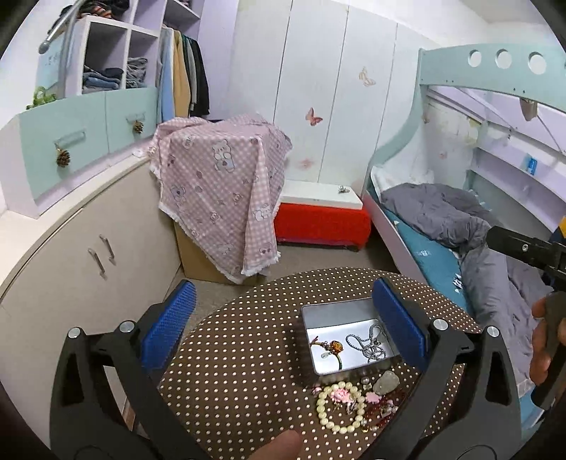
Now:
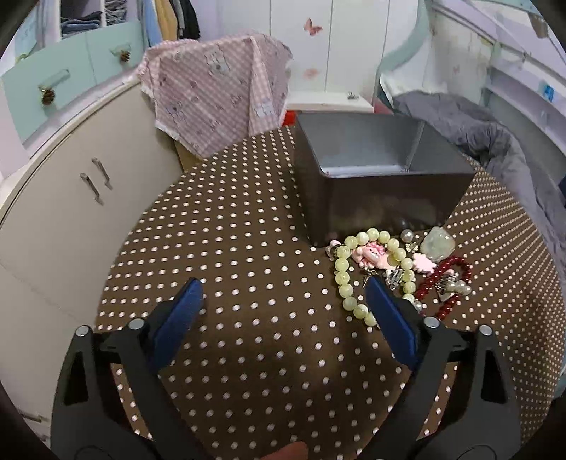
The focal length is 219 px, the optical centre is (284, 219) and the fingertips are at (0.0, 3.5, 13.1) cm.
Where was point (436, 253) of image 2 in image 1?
[383, 390]
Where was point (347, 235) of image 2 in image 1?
[325, 386]
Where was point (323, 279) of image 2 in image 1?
[309, 408]
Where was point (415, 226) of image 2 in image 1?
[373, 371]
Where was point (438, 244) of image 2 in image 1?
[386, 383]
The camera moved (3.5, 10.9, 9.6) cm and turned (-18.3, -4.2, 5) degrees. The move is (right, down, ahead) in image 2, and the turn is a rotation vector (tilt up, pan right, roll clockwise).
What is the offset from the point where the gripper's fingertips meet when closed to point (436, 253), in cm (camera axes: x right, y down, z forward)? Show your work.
Match in image 1: (383, 390)
Lens distortion: too large to triangulate
Depth ≈ 14.4 cm
Right of the camera ≈ 12.3 cm
Down from the camera ≈ 2.8 cm
Offset = (right, down, depth) - fingertips = (12.3, 2.8, 14.4) - (0.0, 3.5, 13.1) = (12.3, -0.7, 1.3) cm
Would the fingertips close on that exact spot? no
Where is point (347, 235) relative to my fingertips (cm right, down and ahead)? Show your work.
Match in image 1: (325, 386)
Lens distortion: too large to triangulate
Depth ≈ 15.4 cm
Right of the camera ≈ 4.6 cm
Down from the camera ≈ 1.2 cm
Offset = (right, down, depth) - fingertips = (4.6, 1.2, 15.4) - (0.0, 3.5, 13.1) = (4.6, -2.3, 2.3) cm
Would the fingertips close on that exact spot? no
